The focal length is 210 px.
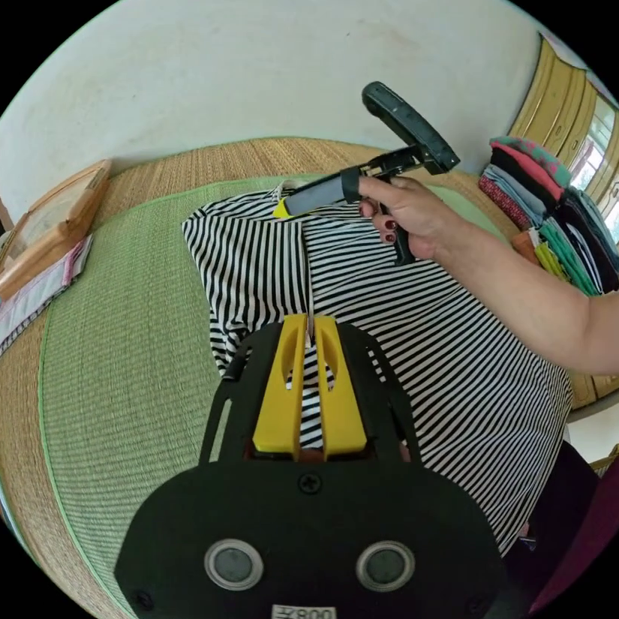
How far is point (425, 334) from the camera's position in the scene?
331 mm

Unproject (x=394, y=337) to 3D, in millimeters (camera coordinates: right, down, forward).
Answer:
(133, 42, 314)

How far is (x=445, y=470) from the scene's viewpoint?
220 mm

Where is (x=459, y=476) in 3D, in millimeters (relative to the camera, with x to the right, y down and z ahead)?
(239, 259, 213)

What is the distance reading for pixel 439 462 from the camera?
0.227m

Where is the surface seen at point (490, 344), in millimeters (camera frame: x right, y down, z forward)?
(395, 70, 354)

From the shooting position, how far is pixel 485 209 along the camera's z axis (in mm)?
842

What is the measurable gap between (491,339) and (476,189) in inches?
51.15

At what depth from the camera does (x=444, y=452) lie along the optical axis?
23.6 cm

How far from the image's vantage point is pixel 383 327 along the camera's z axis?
314 millimetres

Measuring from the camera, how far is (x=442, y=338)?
0.336 m

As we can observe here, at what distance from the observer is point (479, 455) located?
0.231 meters

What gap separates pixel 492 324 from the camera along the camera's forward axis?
37.4 centimetres
